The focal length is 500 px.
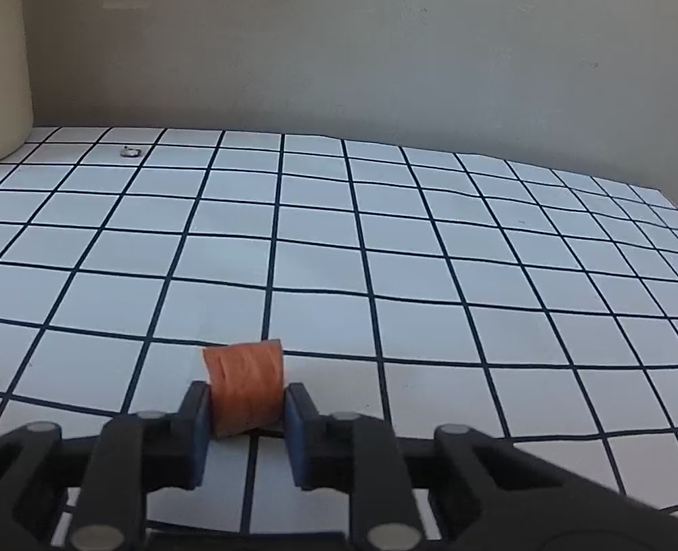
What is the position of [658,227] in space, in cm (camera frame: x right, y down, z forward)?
(27.5, -4.0, 36.6)

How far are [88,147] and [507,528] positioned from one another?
1.202 feet

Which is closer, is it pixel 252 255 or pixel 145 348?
pixel 145 348

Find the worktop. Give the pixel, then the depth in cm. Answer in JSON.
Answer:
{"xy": [396, 249], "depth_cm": 27.4}

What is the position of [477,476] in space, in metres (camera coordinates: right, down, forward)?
(0.023, 0.032, 0.076)

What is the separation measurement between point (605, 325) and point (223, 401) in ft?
0.688

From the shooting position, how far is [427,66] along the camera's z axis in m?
0.384

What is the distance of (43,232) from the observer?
0.785 feet

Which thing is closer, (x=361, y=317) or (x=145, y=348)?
(x=145, y=348)

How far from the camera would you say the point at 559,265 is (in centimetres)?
28.8

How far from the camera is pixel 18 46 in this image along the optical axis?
11.15 inches

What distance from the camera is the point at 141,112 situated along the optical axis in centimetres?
38.6

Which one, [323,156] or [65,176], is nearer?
[65,176]

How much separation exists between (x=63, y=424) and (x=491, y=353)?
0.578 ft

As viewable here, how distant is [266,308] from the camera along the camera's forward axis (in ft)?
0.718

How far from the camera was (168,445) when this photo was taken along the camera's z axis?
9.0cm

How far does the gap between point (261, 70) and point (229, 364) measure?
12.11 inches

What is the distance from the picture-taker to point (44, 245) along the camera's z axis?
0.231 metres
